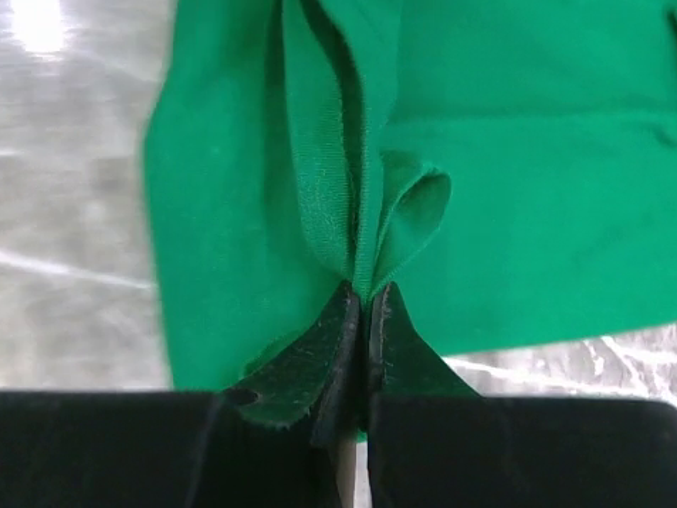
> which is deeper point (429,230) or point (295,107)
Point (429,230).
> I need to know: is point (88,85) over 8 cm from the camera?
Yes.
> If I'm looking through this camera, how far away is point (136,94) in centimeters?
20.7 cm.
> Find the depth of point (497,426). I need it in centimeters.
3.2 cm.
> Please report the distance between the lens and point (40,180). I need it in centimeters.
20.8 cm.
> In this picture, how far from the camera is point (620,405) in centimeters?
3.3 cm.
